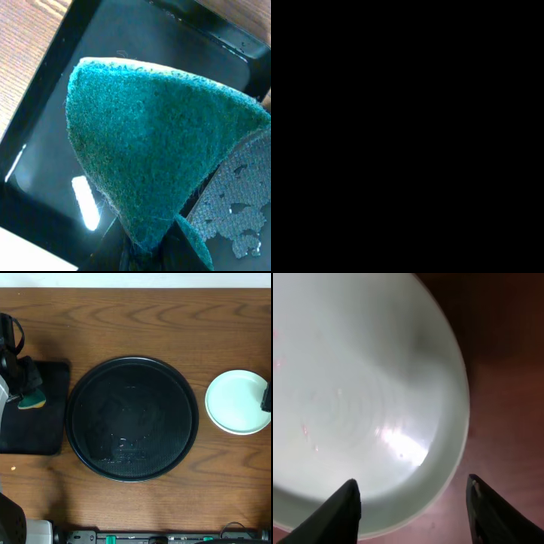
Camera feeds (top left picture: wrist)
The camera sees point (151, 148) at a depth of 2.6 inches.
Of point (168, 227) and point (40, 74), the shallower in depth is point (168, 227).
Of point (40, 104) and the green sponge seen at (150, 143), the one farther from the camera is point (40, 104).
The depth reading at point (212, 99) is 2.5 inches.
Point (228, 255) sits 10.9 inches from the camera.
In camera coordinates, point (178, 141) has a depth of 2.6 inches.
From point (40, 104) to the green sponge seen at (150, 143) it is 8.6 inches.
